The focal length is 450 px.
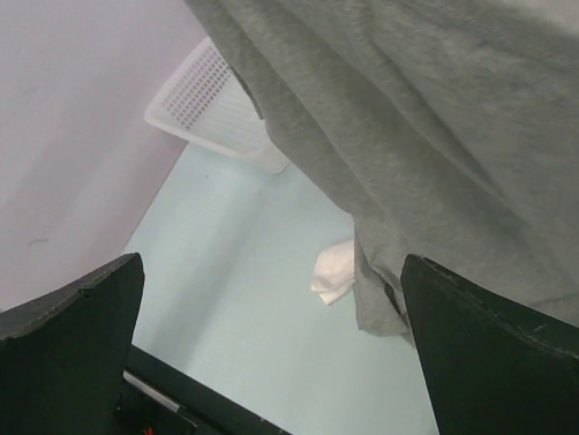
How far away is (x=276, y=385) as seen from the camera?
1.930ft

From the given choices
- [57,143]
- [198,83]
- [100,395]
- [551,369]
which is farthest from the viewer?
[198,83]

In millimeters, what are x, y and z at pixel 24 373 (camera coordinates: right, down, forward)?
(-47, 28, 78)

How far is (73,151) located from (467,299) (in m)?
0.820

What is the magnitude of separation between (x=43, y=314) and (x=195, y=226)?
2.349 ft

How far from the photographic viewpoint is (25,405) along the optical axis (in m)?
0.079

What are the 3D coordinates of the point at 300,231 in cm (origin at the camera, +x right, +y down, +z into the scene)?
(1.6, 2.1, 69.4)

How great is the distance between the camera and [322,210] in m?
0.695

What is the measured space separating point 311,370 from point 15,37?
0.667m

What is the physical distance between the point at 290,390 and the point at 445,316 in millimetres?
505

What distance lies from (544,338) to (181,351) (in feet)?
2.164

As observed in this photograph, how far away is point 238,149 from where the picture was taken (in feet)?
2.782

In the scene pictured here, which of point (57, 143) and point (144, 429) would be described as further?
point (57, 143)

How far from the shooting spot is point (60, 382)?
92mm

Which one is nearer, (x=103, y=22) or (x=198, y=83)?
(x=103, y=22)

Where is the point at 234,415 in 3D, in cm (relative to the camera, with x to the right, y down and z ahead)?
(-7.3, 26.2, 59.4)

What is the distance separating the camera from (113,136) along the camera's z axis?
84.5 centimetres

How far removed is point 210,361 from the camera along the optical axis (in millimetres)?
648

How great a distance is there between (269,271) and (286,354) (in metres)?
0.131

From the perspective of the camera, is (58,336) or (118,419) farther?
(118,419)

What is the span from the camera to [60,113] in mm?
760

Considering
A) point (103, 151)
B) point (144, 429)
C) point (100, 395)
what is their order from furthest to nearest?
point (103, 151) > point (144, 429) > point (100, 395)

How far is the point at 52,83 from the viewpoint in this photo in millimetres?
738
